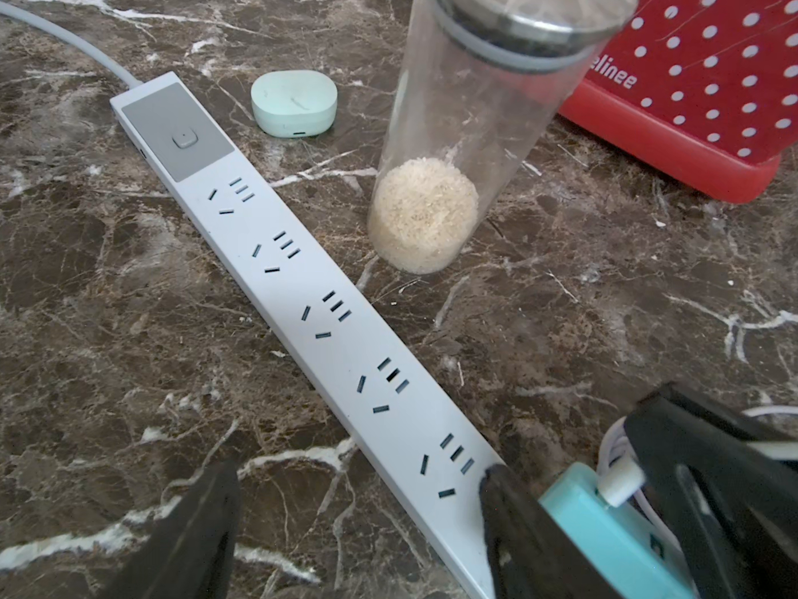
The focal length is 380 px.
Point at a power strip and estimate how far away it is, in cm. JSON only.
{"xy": [287, 281], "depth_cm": 19.7}
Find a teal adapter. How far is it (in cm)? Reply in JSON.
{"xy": [602, 536], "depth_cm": 12.6}
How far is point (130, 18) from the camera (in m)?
0.313
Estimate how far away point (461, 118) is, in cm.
14.0
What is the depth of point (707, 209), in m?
0.295
